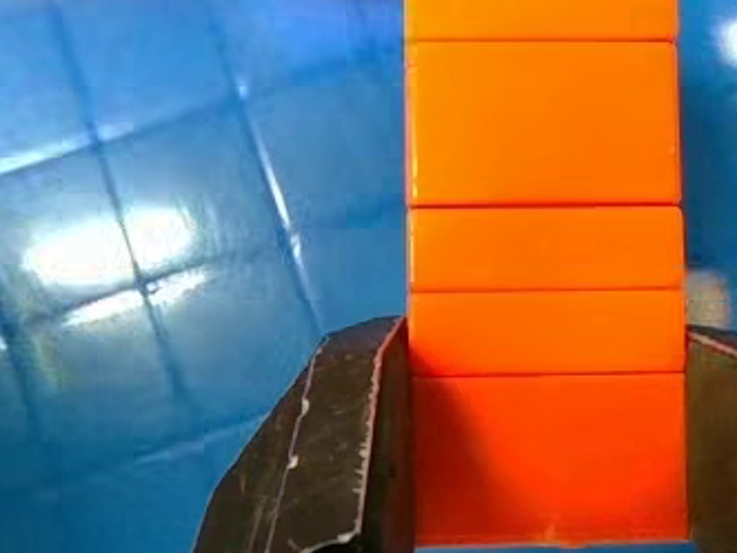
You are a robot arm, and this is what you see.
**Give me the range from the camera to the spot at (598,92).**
10.2 cm

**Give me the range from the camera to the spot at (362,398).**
7.9 cm

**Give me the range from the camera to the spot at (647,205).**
10.0 cm

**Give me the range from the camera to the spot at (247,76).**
14.7 cm

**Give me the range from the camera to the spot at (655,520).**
9.4 cm

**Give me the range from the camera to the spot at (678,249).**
9.9 cm

